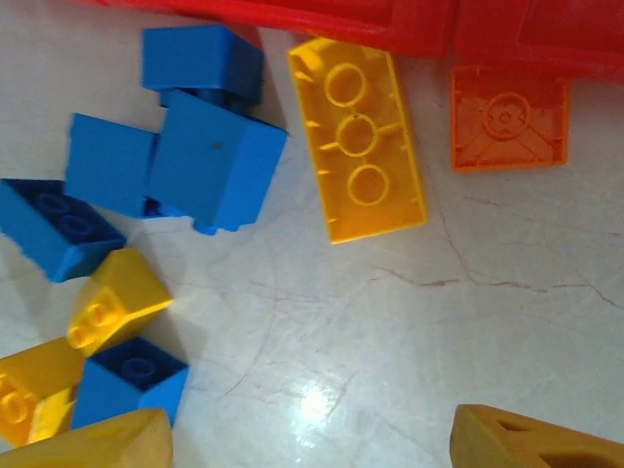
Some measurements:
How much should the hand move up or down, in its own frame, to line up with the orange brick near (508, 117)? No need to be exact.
up 5 centimeters
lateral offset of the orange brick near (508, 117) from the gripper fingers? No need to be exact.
right 6 centimeters
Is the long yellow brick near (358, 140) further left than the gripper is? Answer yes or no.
no
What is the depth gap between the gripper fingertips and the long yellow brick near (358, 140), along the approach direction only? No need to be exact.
about 8 centimeters
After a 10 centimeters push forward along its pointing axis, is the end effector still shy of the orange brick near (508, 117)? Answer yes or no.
no
